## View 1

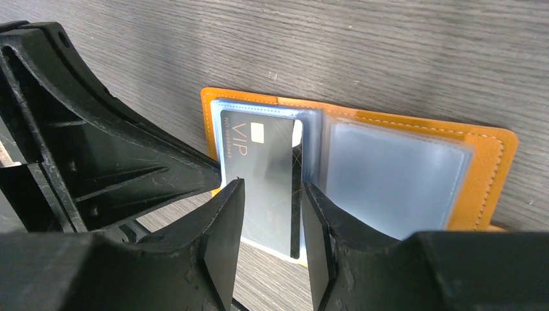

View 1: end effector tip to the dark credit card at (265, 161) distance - 0.6 inches
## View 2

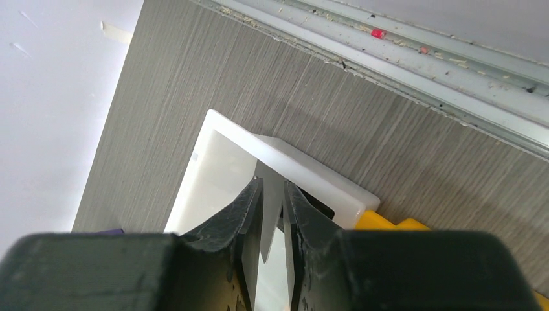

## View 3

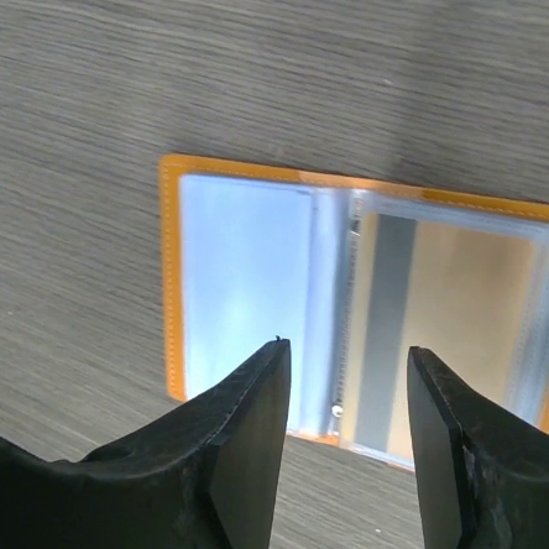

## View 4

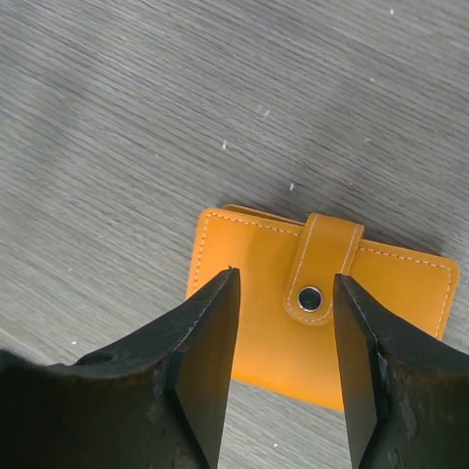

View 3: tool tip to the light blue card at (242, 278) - 2.7 inches
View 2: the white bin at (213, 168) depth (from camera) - 8.0 inches
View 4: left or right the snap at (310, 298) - Right
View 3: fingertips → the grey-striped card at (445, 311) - 1.7 inches
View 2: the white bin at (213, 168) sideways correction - 1.7 inches left
